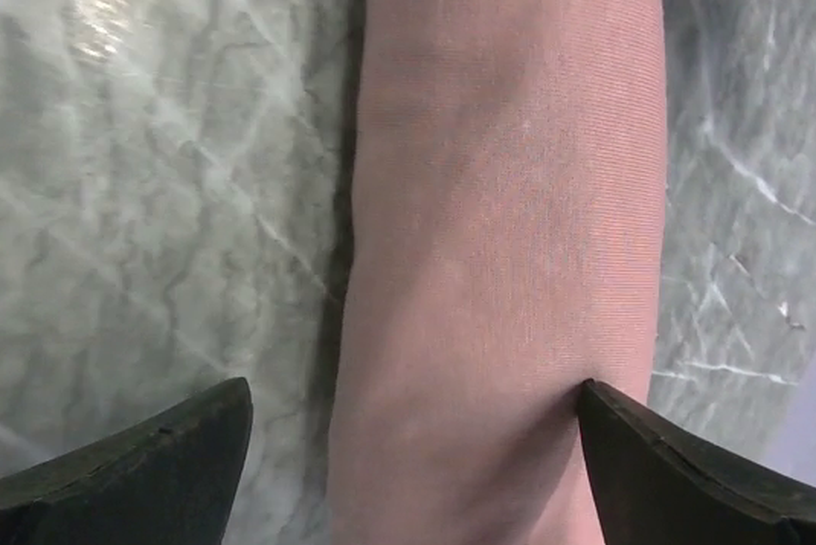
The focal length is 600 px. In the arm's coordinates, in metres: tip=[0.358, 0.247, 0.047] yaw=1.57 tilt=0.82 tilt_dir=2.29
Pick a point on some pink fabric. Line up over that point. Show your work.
Pink fabric: at (510, 179)
Going straight down, the gripper lands at: (411, 394)
Gap right in the image ≈ 0.020 m
Gap up in the image ≈ 0.052 m
Image right, in the arm's axes = (cos(yaw), sin(yaw)) = (cos(1.57), sin(1.57)) = (0.001, 1.000)
Image up, in the arm's axes = (-sin(yaw), cos(yaw)) = (-1.000, 0.001)
Move = gap right * image right + gap up * image up = 0.020 * (0.001, 1.000) + 0.052 * (-1.000, 0.001) = (-0.052, 0.020) m
Goal = tip + move = (0.358, 0.247) + (-0.052, 0.020) = (0.306, 0.267) m
Length of the move = sqrt((-0.052)^2 + 0.020^2) = 0.056 m
Lined up before moving (within 0.02 m)? 0.056 >= 0.02, so no
